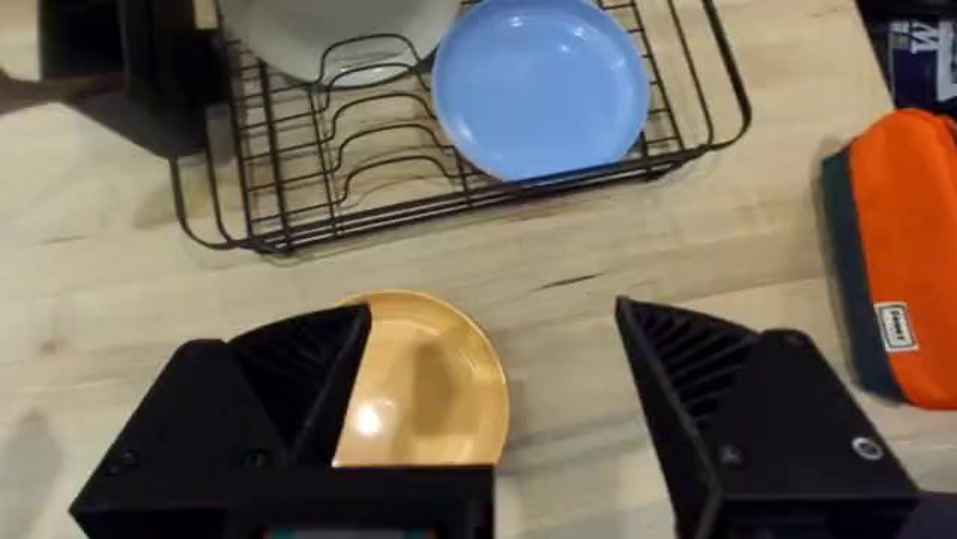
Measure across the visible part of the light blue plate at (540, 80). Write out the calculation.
Actual span ≈ 17.8 cm
Edge pixels: (432, 90), (648, 90)
Apparent span = 648 - 432 = 216 px
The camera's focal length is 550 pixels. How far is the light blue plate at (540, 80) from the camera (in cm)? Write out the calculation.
Depth = focal length · actual span / apparent span = 550 · 17.8 / 216 = 45.3 cm
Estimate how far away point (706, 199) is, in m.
0.483
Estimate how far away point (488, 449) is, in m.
0.407
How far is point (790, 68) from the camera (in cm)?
52.2
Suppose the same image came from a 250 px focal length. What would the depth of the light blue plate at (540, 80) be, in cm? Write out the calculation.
Depth = focal length · actual span / apparent span = 250 · 17.8 / 216 = 20.6 cm
